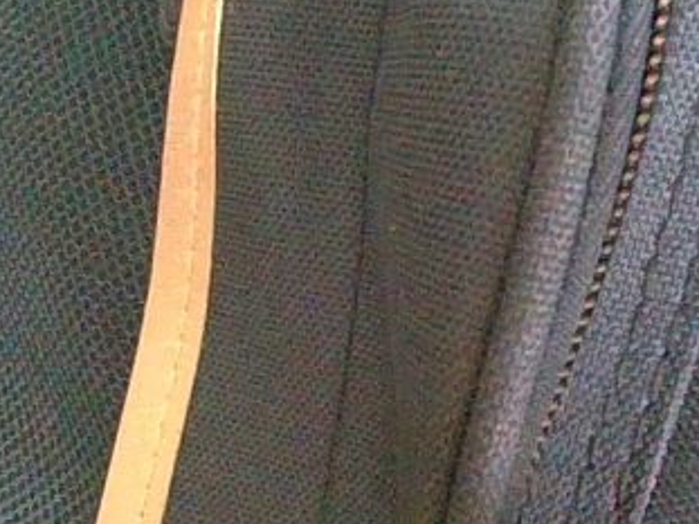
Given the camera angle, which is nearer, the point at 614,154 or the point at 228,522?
the point at 614,154

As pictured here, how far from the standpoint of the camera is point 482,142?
79mm

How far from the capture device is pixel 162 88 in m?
0.117

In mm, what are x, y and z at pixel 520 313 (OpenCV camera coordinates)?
(15, 4, 75)

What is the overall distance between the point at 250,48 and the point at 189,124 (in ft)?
0.042

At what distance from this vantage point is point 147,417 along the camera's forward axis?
0.117 metres

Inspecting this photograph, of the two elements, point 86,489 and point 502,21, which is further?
point 86,489

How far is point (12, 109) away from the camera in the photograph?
122mm

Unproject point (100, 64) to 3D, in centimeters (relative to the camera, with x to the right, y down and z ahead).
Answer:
(-3.2, -2.6, 11.9)

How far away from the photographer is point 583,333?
7.9 centimetres

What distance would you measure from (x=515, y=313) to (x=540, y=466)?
16mm

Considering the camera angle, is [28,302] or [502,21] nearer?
[502,21]

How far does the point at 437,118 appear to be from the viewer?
0.081m

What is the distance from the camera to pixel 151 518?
11.6 centimetres

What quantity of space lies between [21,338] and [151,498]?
2.8 centimetres

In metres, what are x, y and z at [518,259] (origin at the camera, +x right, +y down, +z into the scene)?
(0.015, 0.000, 0.075)

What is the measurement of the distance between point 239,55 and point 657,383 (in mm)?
63

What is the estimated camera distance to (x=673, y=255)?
0.264ft

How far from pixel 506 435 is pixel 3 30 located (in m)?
0.088

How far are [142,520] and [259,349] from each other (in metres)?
0.029

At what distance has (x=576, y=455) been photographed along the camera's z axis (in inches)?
3.21
